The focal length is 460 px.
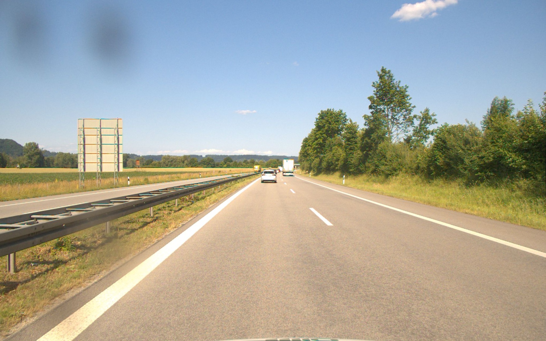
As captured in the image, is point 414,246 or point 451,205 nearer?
point 414,246

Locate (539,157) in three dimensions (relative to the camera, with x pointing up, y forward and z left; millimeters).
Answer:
(451, 20547, -11719)

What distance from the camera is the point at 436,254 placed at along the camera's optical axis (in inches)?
343

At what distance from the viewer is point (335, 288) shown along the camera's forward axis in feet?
20.0

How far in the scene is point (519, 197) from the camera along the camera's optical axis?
814 inches

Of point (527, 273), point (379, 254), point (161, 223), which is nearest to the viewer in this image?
point (527, 273)

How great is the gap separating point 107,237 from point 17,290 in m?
3.97

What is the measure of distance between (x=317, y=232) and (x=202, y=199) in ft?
37.9

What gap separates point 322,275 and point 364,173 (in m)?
53.7

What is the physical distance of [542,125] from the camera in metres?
19.2

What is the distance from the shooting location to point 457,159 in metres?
29.4

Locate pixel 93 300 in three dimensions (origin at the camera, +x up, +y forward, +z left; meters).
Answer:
(-1.46, 5.28, 2.12)

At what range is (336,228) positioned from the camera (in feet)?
39.6

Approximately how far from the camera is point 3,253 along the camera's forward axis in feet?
18.4

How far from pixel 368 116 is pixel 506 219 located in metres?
38.3

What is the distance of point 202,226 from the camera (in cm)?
1230

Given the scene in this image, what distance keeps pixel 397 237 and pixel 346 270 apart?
160 inches

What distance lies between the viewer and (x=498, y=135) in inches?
970

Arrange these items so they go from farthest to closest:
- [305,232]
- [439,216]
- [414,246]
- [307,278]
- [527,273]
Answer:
[439,216] > [305,232] > [414,246] > [527,273] > [307,278]

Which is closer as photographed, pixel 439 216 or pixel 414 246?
pixel 414 246

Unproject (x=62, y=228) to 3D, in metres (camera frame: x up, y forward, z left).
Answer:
(-0.93, 7.44, 3.48)

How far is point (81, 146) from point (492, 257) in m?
51.1

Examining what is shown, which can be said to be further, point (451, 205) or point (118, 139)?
point (118, 139)
